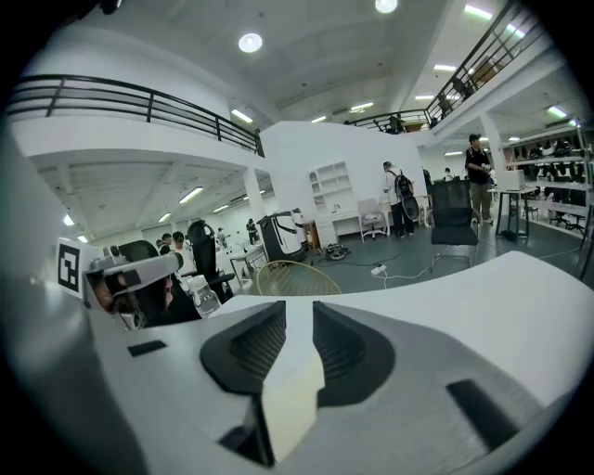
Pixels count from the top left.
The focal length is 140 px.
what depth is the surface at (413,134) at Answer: Approx. 131.6 in
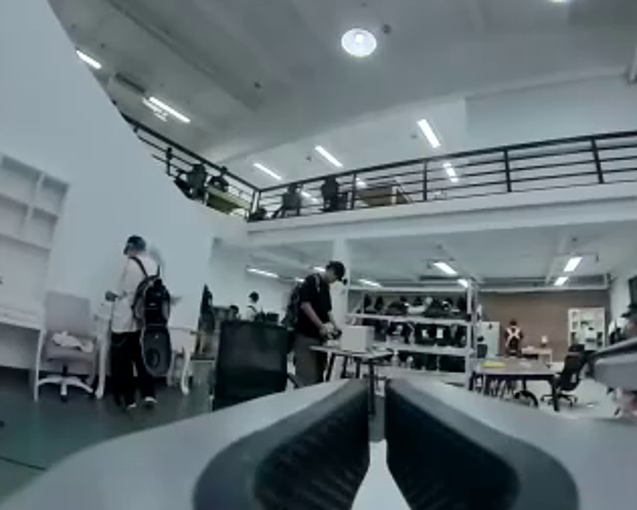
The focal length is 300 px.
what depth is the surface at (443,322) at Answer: Approx. 152.2 in
